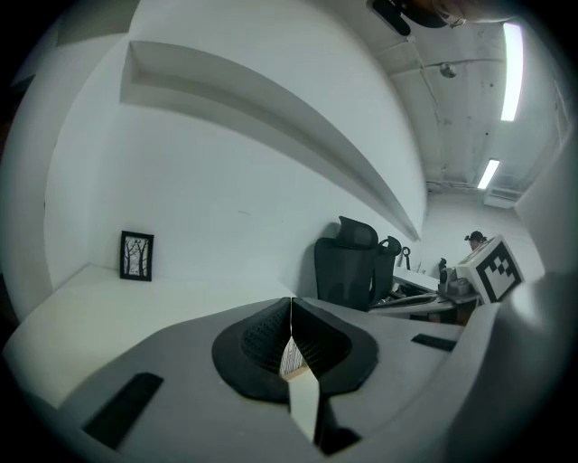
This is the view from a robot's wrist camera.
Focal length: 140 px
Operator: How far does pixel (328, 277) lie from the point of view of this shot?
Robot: Approximately 67.8 centimeters
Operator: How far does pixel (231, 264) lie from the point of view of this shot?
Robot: Approximately 50.1 centimeters
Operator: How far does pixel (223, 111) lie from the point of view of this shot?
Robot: Approximately 37.4 centimeters
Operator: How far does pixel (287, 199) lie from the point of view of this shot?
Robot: Approximately 59.7 centimeters
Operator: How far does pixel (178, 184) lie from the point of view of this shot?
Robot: Approximately 35.7 centimeters
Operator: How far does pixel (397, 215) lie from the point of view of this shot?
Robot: Approximately 156.2 centimeters
